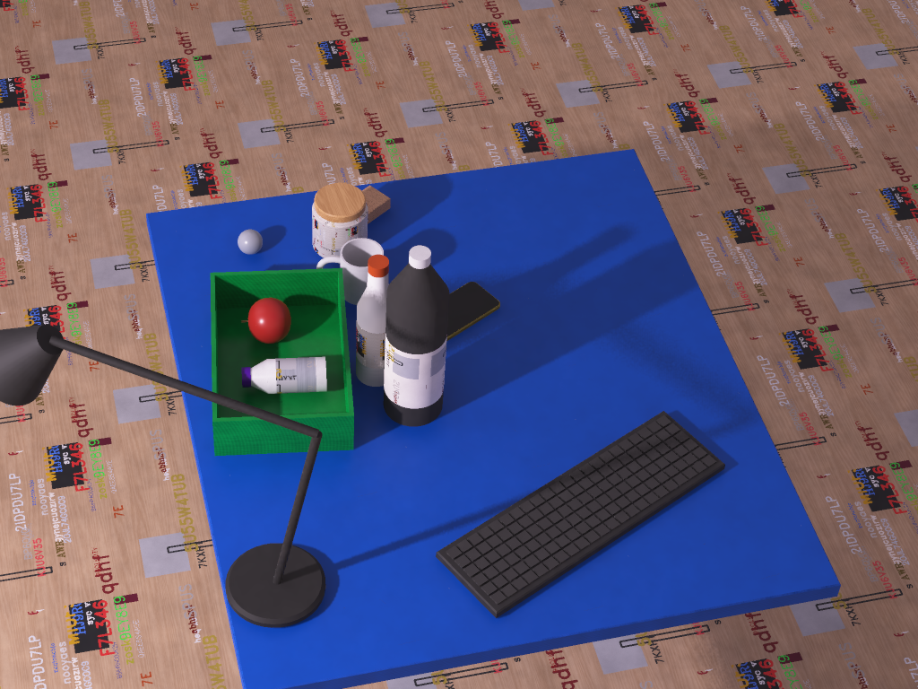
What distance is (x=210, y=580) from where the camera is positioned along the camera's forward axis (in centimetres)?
351.3

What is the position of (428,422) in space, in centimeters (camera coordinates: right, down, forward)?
(-4.5, 11.5, 281.3)

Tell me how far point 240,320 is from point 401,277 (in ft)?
1.293

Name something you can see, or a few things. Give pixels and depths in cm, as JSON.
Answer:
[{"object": "keyboard", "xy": [578, 513], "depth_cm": 269.0}, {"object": "jar", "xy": [338, 218], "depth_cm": 296.7}]

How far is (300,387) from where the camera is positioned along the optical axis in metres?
2.810

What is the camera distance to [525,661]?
11.238 ft

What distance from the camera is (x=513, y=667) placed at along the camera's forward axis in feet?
11.204

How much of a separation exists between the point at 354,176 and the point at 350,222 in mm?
1330

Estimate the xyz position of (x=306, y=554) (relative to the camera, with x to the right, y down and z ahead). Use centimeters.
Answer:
(-20.9, 28.8, 261.6)

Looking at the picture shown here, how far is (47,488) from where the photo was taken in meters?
3.642

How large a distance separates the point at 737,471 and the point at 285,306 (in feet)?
2.348

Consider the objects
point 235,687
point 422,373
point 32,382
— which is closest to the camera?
point 32,382

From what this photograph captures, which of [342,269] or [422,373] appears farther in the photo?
[342,269]

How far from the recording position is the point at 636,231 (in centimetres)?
312.1

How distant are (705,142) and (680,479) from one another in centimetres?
183.6

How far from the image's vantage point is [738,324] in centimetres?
403.4

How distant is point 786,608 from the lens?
11.593 feet

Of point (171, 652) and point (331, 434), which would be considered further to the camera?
point (171, 652)
